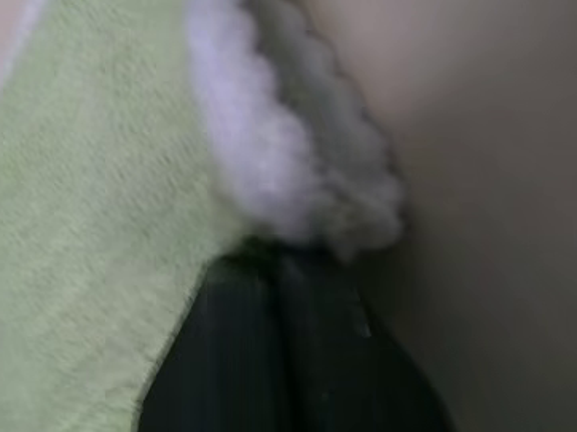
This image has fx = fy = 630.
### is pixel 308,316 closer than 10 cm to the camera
Yes.

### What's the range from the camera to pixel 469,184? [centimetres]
About 8.3 cm from the camera.

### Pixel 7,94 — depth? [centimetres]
Around 15.2 cm.

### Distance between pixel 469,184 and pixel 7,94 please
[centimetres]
About 11.9 cm.

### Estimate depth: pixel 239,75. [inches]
Approximately 3.5 in.

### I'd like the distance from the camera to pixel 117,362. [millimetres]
The camera is 117 mm from pixel 117,362.

